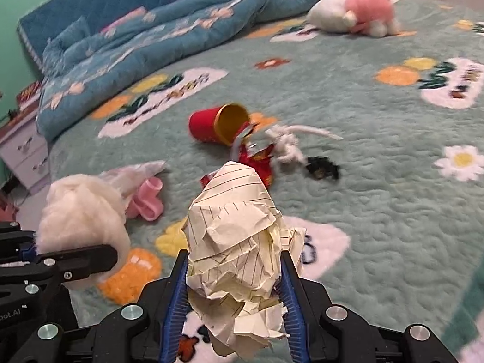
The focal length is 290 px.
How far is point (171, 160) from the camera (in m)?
0.451
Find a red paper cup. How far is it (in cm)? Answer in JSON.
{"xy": [219, 124], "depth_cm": 40.0}
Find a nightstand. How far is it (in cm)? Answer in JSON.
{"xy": [19, 144], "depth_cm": 137.3}
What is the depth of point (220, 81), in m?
0.636
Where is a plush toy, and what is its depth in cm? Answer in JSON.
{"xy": [368, 11], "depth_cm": 57.5}
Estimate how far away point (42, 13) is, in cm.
132.3
